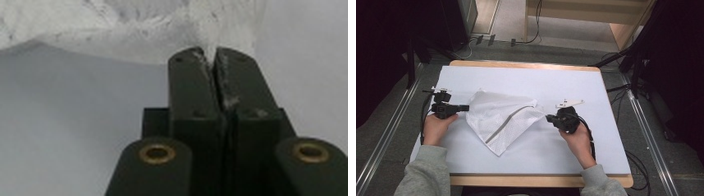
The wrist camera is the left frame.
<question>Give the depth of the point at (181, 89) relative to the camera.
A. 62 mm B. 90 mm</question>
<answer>B. 90 mm</answer>
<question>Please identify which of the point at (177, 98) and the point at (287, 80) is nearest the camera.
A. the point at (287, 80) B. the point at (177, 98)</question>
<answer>B. the point at (177, 98)</answer>
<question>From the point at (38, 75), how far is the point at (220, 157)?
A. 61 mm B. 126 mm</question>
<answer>B. 126 mm</answer>
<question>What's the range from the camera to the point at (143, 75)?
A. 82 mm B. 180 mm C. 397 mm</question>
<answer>B. 180 mm</answer>
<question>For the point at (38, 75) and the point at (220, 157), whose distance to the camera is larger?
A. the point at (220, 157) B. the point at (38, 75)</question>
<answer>B. the point at (38, 75)</answer>
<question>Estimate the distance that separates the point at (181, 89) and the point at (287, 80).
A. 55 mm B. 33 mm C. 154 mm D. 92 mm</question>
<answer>D. 92 mm</answer>
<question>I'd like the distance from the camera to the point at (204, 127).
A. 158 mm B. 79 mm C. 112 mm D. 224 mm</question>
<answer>B. 79 mm</answer>
